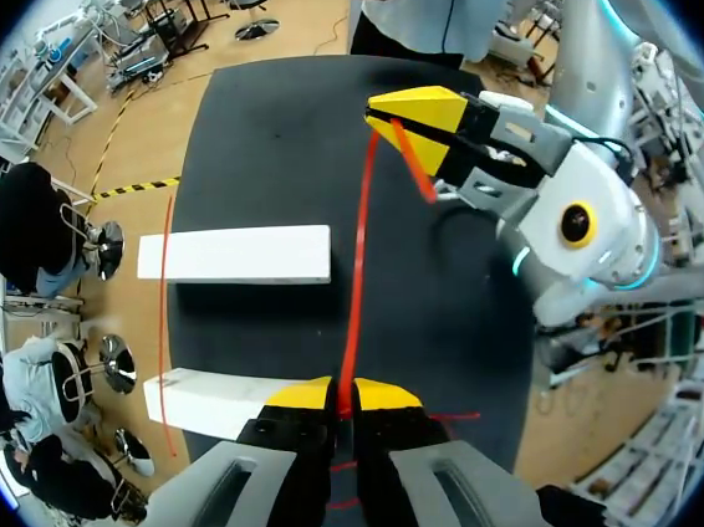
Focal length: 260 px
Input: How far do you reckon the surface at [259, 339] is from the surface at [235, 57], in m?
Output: I'd say 2.050 meters.
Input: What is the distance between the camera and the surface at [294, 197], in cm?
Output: Looks like 42.7 centimeters.
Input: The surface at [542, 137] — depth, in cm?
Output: Its depth is about 11.6 centimeters.
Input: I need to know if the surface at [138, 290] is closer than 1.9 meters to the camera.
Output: yep
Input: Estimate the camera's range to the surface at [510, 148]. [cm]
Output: It's 12.4 centimeters away.
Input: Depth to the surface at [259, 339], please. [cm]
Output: 38.9 centimeters from the camera.
